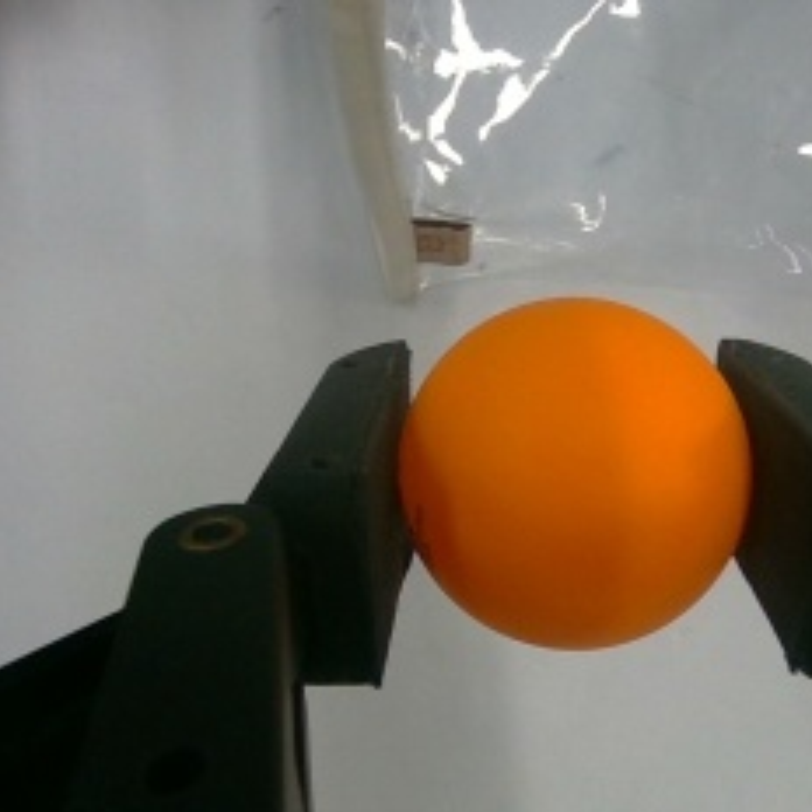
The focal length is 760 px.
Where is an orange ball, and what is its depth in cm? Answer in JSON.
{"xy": [575, 467], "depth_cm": 8.0}
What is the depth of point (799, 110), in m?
0.29
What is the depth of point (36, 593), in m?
0.27
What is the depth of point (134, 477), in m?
0.27
